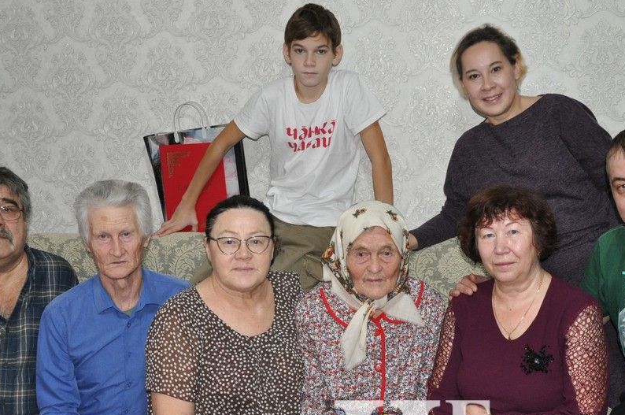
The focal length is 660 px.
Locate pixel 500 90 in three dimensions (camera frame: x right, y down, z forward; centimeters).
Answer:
(69, -43, 239)

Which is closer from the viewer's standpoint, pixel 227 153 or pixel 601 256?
pixel 601 256

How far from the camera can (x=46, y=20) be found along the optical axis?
3612 mm

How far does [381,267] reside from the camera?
201 centimetres

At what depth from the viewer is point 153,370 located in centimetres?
190

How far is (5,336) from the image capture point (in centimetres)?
218

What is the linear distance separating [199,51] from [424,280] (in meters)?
1.68

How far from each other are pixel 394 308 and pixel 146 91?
6.77ft

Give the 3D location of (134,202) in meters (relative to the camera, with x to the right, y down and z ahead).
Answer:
(-0.59, -0.01, 2.21)

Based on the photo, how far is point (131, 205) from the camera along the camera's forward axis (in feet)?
7.23

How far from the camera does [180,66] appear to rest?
3424mm

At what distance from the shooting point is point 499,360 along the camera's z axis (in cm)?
185

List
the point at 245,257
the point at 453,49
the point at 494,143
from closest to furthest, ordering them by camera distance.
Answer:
1. the point at 245,257
2. the point at 494,143
3. the point at 453,49

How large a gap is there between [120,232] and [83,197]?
0.19 metres

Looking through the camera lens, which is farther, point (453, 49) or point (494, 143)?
point (453, 49)

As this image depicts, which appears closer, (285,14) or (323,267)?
(323,267)

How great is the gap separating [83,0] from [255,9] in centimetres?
95

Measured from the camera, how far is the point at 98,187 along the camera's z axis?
7.29ft

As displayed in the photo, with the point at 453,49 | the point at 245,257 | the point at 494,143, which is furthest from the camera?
the point at 453,49

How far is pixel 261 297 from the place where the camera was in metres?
2.05

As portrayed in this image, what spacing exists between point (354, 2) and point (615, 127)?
1340mm

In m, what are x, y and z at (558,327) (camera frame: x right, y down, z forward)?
(0.69, 0.34, 1.79)

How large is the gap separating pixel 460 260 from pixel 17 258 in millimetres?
1586
